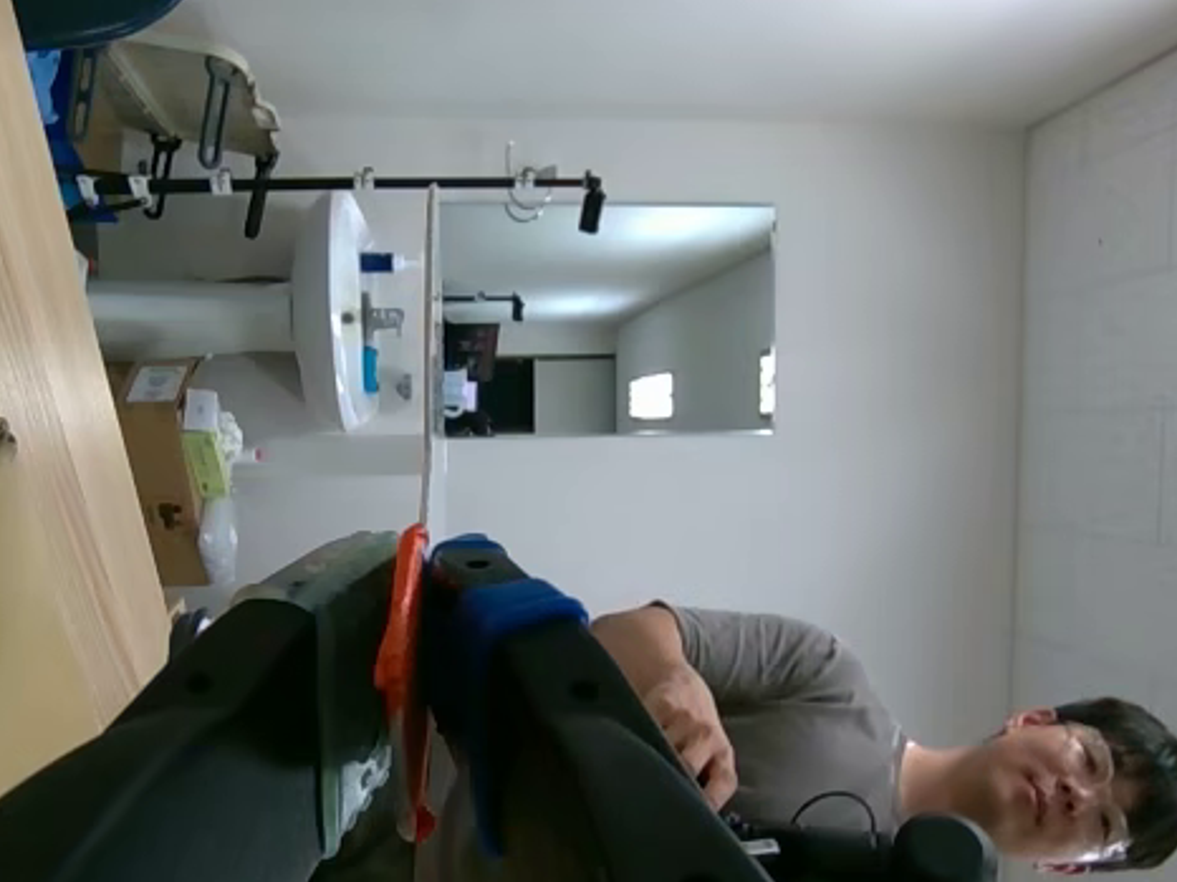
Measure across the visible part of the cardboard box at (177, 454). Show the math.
Physical size ~ 48.3 cm
Edges: (156, 362), (208, 581)
Apparent size = sqrt((208 - 156)**2 + (581 - 362)**2) = 225 px
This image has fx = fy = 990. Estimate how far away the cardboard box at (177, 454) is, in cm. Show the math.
Distance from the camera = focal length * physical size / apparent size = 990 * 48.3 / 225 = 212.5 cm
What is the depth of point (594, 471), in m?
2.49
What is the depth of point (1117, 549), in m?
2.14
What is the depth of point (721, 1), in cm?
178.8
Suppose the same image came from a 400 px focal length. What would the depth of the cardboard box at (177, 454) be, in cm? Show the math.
Distance from the camera = focal length * physical size / apparent size = 400 * 48.3 / 225 = 85.9 cm
